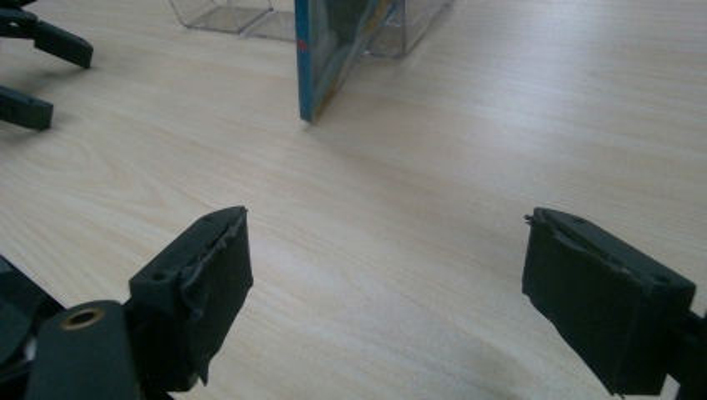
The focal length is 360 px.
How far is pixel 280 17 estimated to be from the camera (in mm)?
332

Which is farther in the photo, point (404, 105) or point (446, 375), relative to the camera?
point (404, 105)

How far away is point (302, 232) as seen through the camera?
17.4 cm

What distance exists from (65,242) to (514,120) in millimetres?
254

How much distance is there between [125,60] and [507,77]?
12.85 inches

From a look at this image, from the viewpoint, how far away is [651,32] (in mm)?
243

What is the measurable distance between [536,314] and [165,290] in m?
0.127

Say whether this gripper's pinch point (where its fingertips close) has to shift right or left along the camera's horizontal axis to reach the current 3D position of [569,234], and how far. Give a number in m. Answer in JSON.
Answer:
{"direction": "right", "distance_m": 0.040}

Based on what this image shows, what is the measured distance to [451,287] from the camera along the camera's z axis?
146mm

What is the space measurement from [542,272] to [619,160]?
0.128 meters

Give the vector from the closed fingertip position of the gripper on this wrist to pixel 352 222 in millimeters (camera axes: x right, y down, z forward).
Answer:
(-9, 4, 62)

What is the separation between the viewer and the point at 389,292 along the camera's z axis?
148 mm

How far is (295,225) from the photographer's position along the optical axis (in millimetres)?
177

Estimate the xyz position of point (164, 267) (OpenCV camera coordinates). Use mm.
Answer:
(-35, 13, 67)

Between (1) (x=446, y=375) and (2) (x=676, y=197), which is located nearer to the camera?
(1) (x=446, y=375)

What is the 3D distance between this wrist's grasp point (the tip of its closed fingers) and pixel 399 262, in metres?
0.050

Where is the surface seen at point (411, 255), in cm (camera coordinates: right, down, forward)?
(2.5, 2.4, 15.8)

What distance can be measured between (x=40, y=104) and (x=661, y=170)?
1.259 ft

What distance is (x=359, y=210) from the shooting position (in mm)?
178

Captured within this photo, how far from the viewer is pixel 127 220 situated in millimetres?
196

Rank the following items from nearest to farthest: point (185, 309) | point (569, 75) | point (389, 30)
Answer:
point (185, 309) → point (569, 75) → point (389, 30)

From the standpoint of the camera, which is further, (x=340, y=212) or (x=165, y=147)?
(x=165, y=147)

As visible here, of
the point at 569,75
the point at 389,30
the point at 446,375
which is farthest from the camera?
the point at 389,30

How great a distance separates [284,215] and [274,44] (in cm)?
19.1

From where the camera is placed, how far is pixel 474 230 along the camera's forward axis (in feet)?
0.531

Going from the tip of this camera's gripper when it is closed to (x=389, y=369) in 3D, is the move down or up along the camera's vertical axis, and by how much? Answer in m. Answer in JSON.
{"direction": "down", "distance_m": 0.054}

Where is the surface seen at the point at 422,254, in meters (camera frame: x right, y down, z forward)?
(0.030, 0.024, 0.158)
